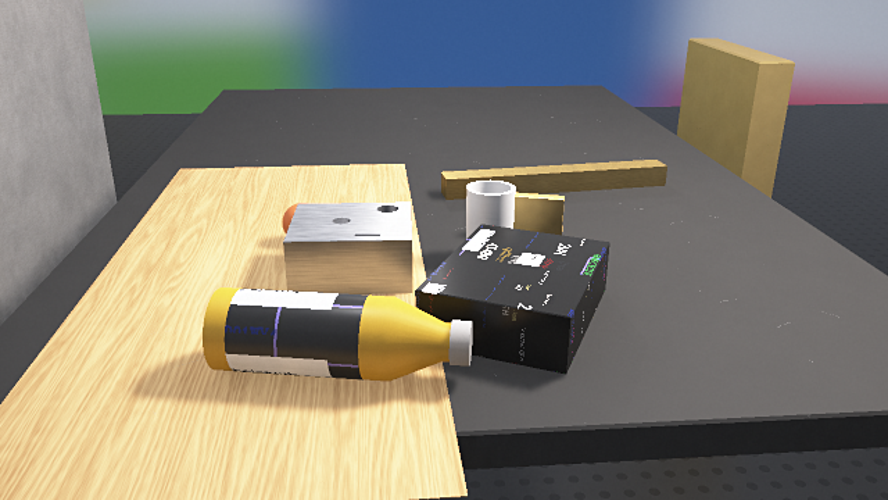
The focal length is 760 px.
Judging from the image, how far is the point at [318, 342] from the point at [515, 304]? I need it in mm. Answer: 137
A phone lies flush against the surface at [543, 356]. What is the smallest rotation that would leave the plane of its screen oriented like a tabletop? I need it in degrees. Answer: 90
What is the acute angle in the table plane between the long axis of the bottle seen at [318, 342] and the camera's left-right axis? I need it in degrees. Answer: 7
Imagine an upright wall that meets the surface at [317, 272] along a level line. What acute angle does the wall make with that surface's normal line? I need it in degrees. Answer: 90
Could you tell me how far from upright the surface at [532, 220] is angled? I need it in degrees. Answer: 0
